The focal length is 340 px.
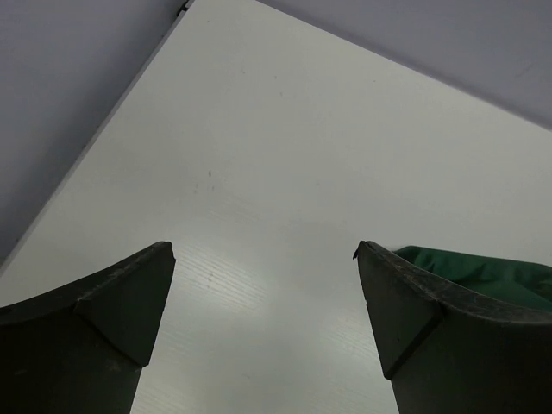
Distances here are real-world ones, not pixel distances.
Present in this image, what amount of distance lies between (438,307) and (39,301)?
0.316 ft

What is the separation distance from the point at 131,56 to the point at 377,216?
414 millimetres

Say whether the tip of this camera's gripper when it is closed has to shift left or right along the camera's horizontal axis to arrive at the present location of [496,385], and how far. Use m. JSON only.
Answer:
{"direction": "right", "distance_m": 0.045}

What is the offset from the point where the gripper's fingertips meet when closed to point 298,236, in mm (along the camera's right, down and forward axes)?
(31, 14, 267)

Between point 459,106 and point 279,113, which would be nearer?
point 279,113

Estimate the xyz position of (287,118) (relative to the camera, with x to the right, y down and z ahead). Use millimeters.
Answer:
(13, -128, 463)

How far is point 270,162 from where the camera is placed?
0.441 m

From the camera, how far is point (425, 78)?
51.0 cm

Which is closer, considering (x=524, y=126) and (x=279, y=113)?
(x=279, y=113)

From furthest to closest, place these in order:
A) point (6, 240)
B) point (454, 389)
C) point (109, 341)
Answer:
point (6, 240)
point (109, 341)
point (454, 389)

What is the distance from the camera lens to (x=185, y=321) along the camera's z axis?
0.373m

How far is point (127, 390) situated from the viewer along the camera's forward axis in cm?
10.4

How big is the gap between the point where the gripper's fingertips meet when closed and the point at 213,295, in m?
0.258

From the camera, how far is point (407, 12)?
0.451 metres

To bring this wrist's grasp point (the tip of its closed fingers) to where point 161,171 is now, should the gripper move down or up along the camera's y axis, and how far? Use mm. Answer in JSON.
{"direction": "up", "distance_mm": 67}

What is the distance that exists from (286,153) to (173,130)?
15.1 centimetres

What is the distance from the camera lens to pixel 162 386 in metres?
0.352

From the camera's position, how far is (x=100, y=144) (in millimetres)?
424

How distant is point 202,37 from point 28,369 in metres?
0.514

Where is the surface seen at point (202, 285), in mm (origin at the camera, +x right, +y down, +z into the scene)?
(-87, 85, 387)

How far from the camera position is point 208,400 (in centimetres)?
35.3

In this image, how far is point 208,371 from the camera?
1.186 ft

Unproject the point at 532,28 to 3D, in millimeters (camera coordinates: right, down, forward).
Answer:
(308, -223, 406)

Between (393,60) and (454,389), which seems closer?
(454,389)

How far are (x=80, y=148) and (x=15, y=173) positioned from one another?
8.1cm

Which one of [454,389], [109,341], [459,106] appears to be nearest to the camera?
[454,389]

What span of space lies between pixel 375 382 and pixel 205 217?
273 mm
